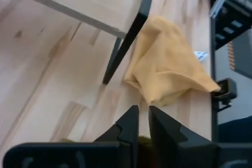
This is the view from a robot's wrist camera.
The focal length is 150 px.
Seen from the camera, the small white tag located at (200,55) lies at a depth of 479 mm.
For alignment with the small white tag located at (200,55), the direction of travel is right.
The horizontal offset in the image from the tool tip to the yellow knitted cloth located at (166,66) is 78 mm right.
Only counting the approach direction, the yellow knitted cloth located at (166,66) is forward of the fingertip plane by 272 mm.
